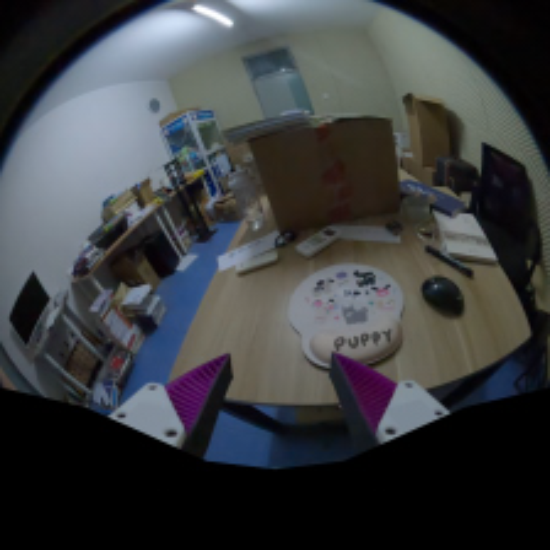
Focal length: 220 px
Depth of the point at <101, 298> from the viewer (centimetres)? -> 122.5
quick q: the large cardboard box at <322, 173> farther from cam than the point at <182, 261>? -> No
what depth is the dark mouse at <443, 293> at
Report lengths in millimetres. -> 304
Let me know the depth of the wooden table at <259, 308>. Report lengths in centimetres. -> 46.3
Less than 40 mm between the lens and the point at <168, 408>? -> No
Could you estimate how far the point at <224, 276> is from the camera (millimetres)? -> 602
